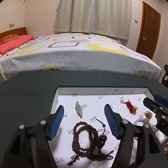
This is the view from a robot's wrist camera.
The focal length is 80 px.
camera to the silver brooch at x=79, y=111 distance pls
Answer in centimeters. Somewhere near 19.0cm.
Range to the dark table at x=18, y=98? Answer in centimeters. It's 20.6cm away.
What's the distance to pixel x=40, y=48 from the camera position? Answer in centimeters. Pixel x=40, y=48 sits about 43.8cm away.
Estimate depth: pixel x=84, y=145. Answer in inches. Maybe 4.9in.
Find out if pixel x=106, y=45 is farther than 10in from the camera yes
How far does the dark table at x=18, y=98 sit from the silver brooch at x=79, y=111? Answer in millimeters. It's about 219mm.
